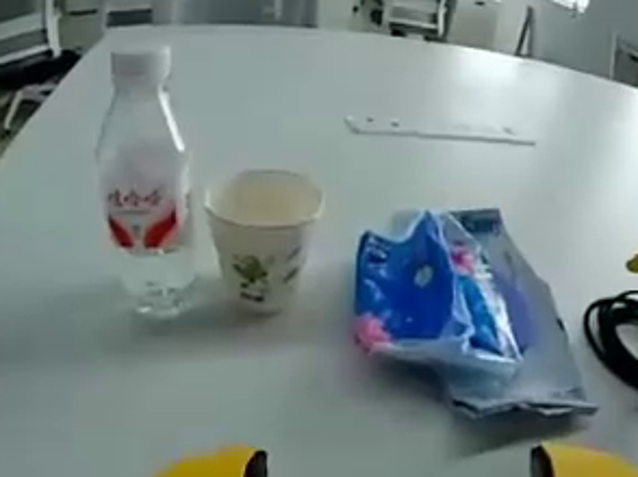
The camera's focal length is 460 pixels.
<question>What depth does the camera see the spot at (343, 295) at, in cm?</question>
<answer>33.5 cm.</answer>
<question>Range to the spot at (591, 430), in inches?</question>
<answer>9.7 in.</answer>
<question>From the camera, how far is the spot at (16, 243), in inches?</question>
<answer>13.3 in.</answer>
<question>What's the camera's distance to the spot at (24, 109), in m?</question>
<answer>2.243 m.</answer>
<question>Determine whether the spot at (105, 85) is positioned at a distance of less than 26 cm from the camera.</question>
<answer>Nope.</answer>
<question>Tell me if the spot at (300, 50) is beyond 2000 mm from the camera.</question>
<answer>Nope.</answer>
